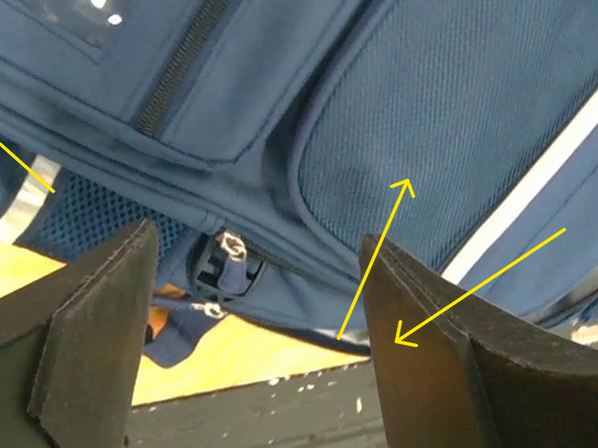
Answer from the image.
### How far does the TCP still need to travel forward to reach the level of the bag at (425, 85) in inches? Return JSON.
{"answer_in": 3.1}

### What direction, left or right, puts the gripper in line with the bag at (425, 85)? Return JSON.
{"answer": "right"}

